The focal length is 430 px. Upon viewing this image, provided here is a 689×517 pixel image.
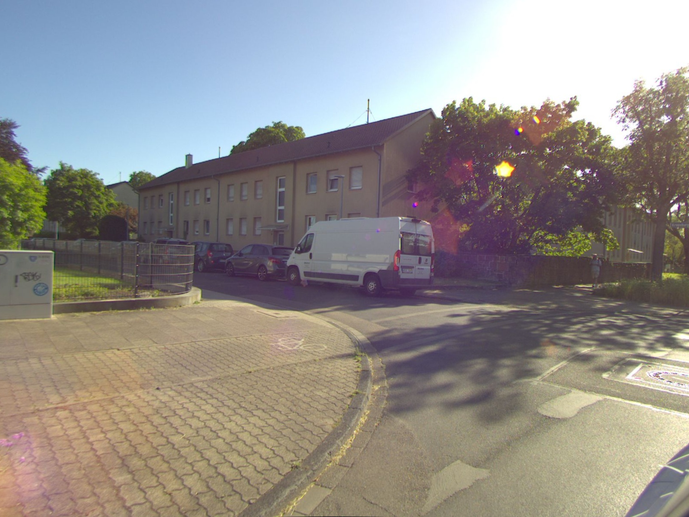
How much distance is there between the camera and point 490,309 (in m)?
10.6

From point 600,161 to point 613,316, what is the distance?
46.0ft

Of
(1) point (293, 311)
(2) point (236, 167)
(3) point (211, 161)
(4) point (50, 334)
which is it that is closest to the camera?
(4) point (50, 334)

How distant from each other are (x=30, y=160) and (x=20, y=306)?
134 feet

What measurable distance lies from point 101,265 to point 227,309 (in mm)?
9609

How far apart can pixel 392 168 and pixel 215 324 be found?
1916 centimetres

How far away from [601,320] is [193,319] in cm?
874

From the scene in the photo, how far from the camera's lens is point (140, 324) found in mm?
6916

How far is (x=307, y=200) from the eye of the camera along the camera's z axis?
28.9 meters

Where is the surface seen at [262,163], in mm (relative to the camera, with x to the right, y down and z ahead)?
(-6065, -6694, 31283)

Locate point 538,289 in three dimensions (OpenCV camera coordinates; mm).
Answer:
(7986, 1215, 17829)

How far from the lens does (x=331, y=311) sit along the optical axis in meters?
10.2

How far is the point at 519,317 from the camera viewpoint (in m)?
9.70

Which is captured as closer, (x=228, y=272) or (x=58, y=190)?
(x=228, y=272)

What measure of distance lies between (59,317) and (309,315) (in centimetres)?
463

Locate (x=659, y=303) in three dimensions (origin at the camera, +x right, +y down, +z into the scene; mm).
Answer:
(10815, 1485, 14985)

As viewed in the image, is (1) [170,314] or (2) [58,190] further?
(2) [58,190]

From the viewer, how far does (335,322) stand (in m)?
8.67

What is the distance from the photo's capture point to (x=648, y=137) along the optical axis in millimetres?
15757

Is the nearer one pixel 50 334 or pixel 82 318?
pixel 50 334

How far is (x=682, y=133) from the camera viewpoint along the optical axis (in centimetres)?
1652

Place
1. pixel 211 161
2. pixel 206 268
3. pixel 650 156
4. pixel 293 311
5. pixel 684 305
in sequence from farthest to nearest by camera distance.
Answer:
pixel 211 161, pixel 206 268, pixel 650 156, pixel 684 305, pixel 293 311

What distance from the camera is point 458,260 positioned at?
64.8ft
